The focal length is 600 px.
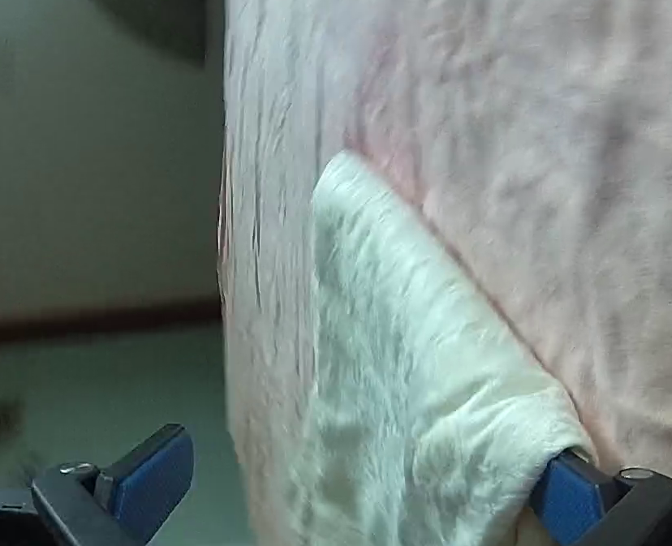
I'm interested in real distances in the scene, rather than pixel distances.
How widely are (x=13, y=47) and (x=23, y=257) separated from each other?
57.9 cm

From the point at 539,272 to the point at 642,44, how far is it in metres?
0.060

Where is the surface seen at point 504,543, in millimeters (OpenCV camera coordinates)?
(38, 61, 124)

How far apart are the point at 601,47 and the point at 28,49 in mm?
1409

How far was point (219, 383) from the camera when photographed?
155.5 cm

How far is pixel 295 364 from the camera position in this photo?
0.407 m

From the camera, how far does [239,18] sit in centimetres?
56.1

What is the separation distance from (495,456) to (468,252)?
0.202 ft

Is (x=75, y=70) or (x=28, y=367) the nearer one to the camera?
(x=75, y=70)

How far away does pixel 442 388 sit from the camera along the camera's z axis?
143 mm

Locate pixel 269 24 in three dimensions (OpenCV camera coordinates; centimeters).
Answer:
(-4.9, -18.1, 41.7)

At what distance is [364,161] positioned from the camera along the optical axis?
9.19 inches

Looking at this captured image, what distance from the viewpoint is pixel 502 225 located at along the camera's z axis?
0.497 feet

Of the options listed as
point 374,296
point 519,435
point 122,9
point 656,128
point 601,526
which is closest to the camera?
point 601,526

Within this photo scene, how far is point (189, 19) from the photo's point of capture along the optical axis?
124.2 centimetres

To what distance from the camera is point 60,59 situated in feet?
4.044

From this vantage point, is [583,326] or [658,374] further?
[583,326]

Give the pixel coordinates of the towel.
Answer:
(406,398)
